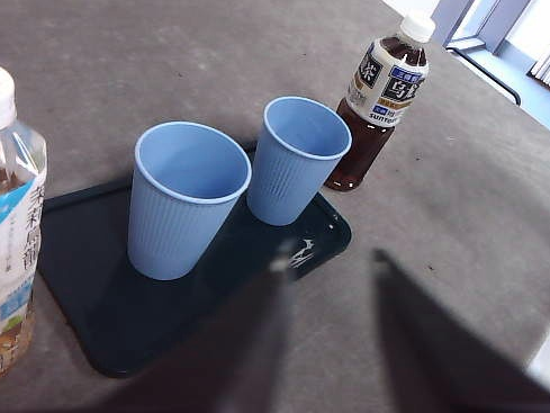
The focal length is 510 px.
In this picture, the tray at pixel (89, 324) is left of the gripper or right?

Left for the tray at pixel (89, 324).

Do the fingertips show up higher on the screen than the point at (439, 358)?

Yes.

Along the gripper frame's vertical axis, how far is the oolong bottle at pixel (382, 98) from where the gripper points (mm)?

Move the gripper 65 mm down.

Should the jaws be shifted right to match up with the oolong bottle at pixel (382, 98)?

Yes

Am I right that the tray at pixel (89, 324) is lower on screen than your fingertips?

Yes.

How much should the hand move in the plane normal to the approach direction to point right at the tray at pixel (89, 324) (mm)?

It's 174 mm left and 177 mm down in the gripper's frame.

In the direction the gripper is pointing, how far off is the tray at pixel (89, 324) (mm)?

192 mm more.

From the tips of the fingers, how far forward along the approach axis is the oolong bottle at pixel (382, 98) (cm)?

Approximately 38.8 cm.

